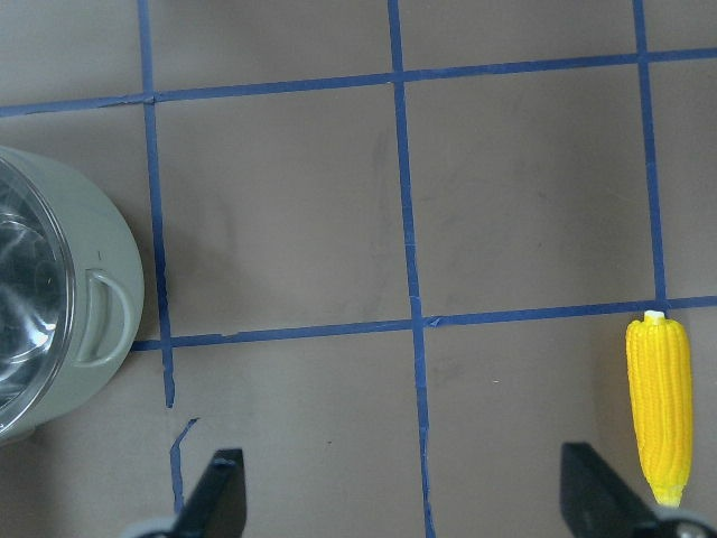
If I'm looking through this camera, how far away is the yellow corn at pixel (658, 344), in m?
0.462 metres.
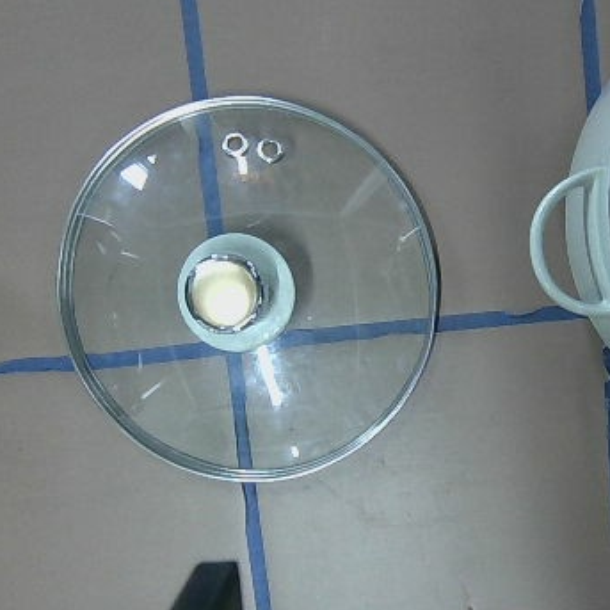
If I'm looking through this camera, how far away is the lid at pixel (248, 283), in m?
0.458 metres.
